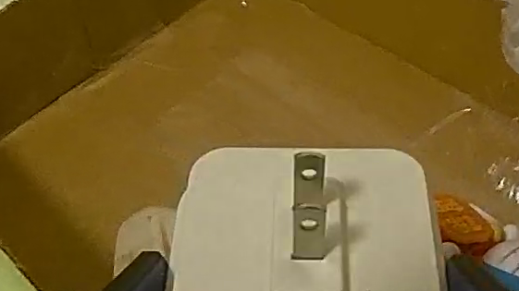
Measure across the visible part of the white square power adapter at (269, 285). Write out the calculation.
Real size ≈ 5.3 cm
Opposite edges: (170, 285), (444, 285)
Size in pixels = 444 - 170 = 274 px
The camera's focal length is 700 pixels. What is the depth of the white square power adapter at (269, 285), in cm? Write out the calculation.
Distance from the camera = focal length × real size / size in pixels = 700 × 5.3 / 274 = 13.5 cm
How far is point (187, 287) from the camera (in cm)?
12.9
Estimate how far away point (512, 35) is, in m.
0.177
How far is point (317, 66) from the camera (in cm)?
35.0
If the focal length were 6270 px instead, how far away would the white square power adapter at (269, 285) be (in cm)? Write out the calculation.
Distance from the camera = focal length × real size / size in pixels = 6270 × 5.3 / 274 = 121.3 cm
